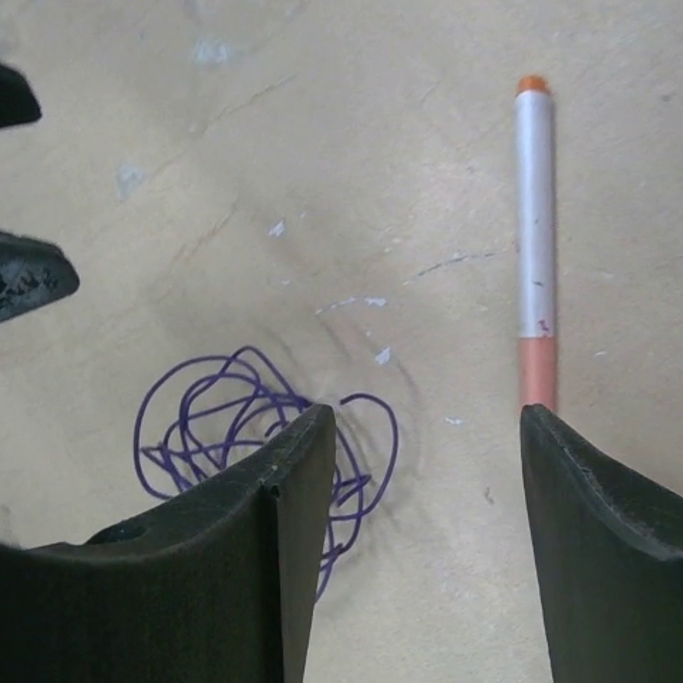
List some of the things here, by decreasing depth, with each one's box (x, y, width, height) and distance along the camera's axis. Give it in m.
- purple string: [132, 346, 268, 253], 0.272 m
- white and orange stick: [515, 75, 41, 336], 0.214 m

